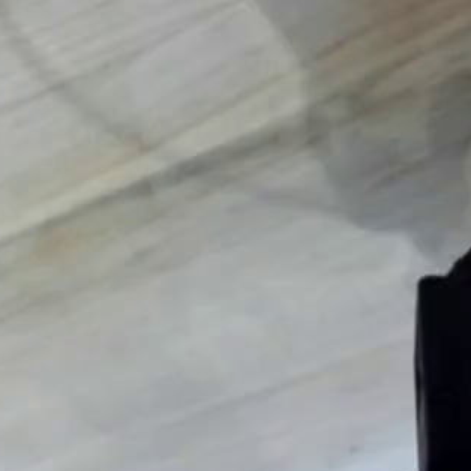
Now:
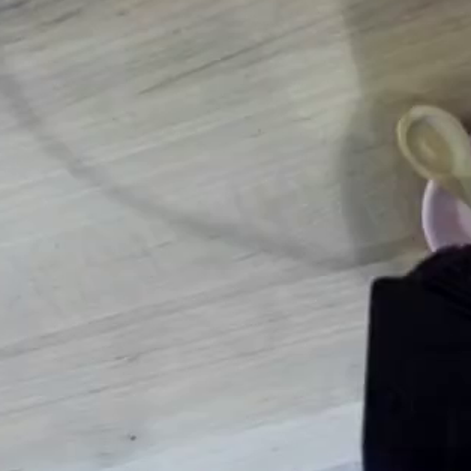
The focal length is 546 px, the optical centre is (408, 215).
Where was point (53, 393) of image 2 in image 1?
[292, 424]
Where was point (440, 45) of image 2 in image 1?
out of view
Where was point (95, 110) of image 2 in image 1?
[331, 206]
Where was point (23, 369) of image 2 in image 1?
[269, 408]
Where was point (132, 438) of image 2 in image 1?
[353, 452]
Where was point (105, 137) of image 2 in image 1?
[339, 226]
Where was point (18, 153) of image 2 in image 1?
[271, 248]
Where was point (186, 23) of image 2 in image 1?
[407, 129]
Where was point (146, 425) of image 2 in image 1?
[364, 441]
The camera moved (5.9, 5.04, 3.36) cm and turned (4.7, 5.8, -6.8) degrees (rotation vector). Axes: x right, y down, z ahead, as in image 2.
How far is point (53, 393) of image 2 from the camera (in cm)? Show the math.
Match in image 1: (292, 424)
Lens distortion: small
Without the rotation = (292, 424) rotated by (-4.7, -5.8, 6.8) degrees = (199, 464)
Parallax in x = 199 - 53 = 146 px
Pixels from centre = 199 - 408 = -209 px
Depth = (focal length × move right - pixels from centre × move ahead) / parallax = (546 × 5.9 - (-209) × 3.36) / 146 = (3221.4 - (-702.24)) / 146 = 3923.64 / 146 = 26.9 cm
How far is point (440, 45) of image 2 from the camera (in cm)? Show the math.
Match in image 1: out of view, so can't triangulate
Depth by eye ≈ 20.9 cm
